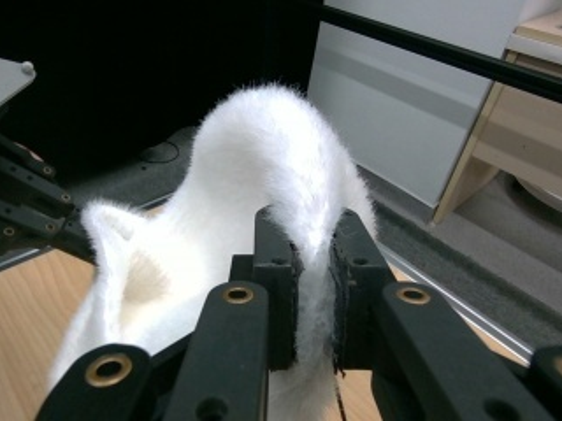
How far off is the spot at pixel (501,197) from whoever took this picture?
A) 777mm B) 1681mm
B) 1681mm
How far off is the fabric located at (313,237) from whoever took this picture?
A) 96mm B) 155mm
A) 96mm
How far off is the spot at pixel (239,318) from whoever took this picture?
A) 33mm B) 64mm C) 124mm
B) 64mm
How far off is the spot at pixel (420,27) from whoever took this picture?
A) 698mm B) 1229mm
B) 1229mm
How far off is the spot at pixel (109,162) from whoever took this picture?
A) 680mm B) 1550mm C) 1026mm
B) 1550mm
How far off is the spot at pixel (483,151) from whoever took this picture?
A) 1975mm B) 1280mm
B) 1280mm
